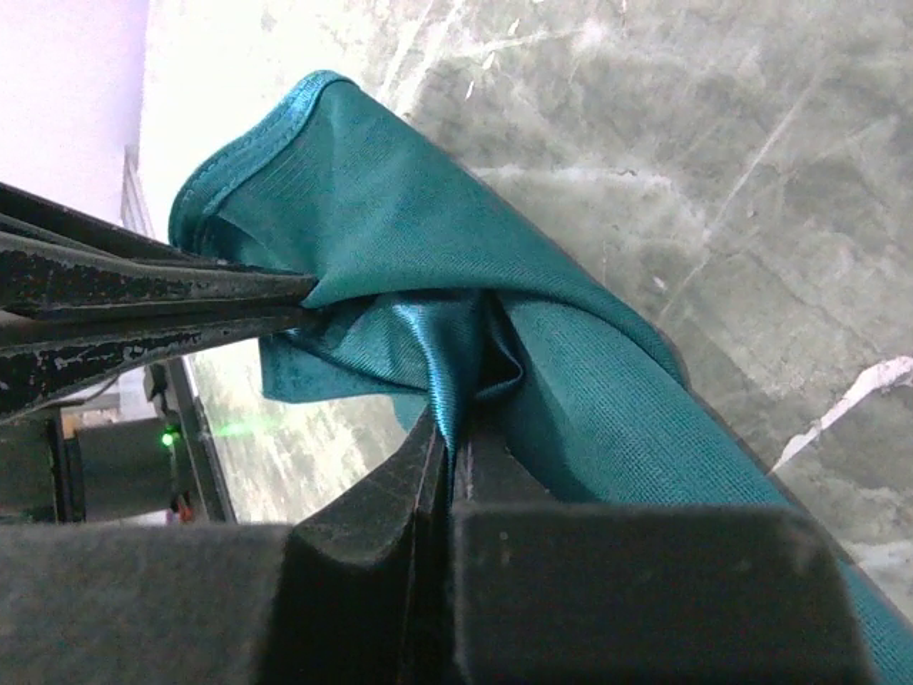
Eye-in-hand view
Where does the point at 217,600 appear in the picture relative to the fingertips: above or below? below
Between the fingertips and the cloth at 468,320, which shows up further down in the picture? the fingertips
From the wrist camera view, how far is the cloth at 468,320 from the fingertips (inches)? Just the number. 1.3
